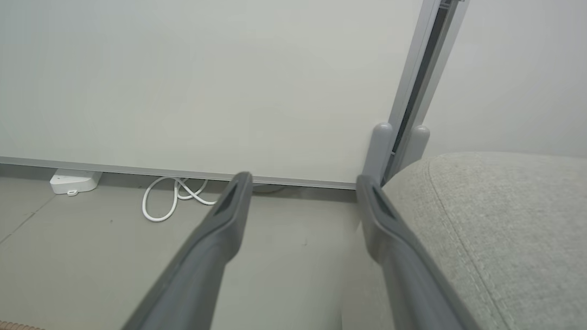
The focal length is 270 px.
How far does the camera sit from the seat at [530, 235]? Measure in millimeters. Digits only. 155
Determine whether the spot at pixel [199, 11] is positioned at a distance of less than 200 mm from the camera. no
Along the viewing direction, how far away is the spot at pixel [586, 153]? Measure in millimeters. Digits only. 544
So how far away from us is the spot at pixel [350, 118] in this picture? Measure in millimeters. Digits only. 531
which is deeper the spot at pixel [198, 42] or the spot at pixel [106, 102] spot at pixel [106, 102]
